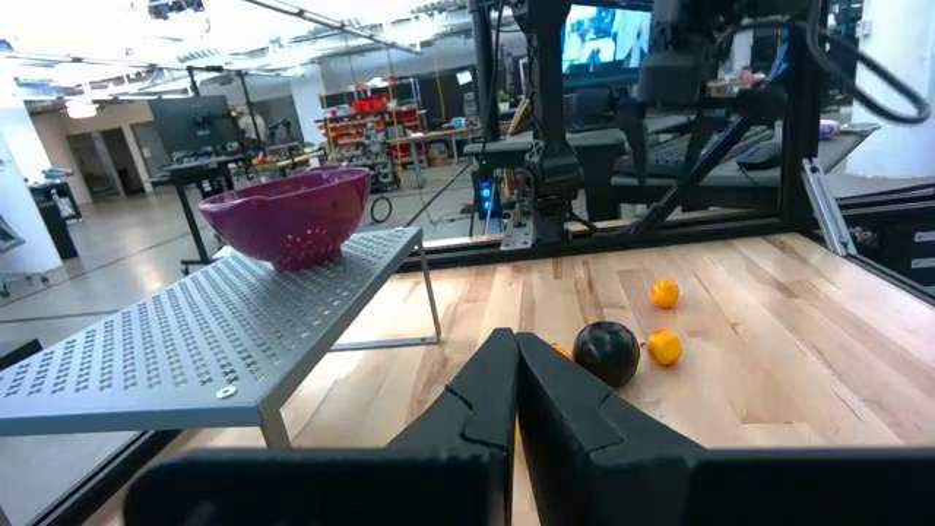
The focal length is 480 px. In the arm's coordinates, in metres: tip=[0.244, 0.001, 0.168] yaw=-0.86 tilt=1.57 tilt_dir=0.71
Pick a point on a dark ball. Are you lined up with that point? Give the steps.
Dark ball: pixel (605, 352)
Where the gripper would land if it went straight down: below the image
Gap right in the image ≈ 0.077 m
Gap up in the image ≈ 0.257 m
Image right, in the arm's axes = (cos(yaw), sin(yaw)) = (cos(-0.86), sin(-0.86)) = (0.652, -0.758)
Image up, in the arm's axes = (-sin(yaw), cos(yaw)) = (0.758, 0.652)
Move = gap right × image right + gap up × image up = 0.077 × (0.652, -0.758) + 0.257 × (0.758, 0.652) = (0.245, 0.109) m
Goal = tip + move = (0.244, 0.001) + (0.245, 0.109) = (0.489, 0.110) m
Length of the move = √(0.245² + 0.109²) = 0.268 m
Lined up (within 0.02 m)? 0.268 ≥ 0.02, so no
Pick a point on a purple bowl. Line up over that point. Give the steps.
Purple bowl: pixel (287, 219)
Where the gripper would land if it went straight down: below the image
Gap right in the image ≈ -0.167 m
Gap up in the image ≈ 0.280 m
Image right, in the arm's axes = (cos(yaw), sin(yaw)) = (cos(-0.86), sin(-0.86)) = (0.652, -0.758)
Image up, in the arm's axes = (-sin(yaw), cos(yaw)) = (0.758, 0.652)
Move = gap right × image right + gap up × image up = -0.167 × (0.652, -0.758) + 0.280 × (0.758, 0.652) = (0.103, 0.309) m
Goal = tip + move = (0.244, 0.001) + (0.103, 0.309) = (0.347, 0.310) m
Length of the move = √(0.103² + 0.309²) = 0.326 m
Lined up already (within 0.02 m)? 0.326 ≥ 0.02, so no
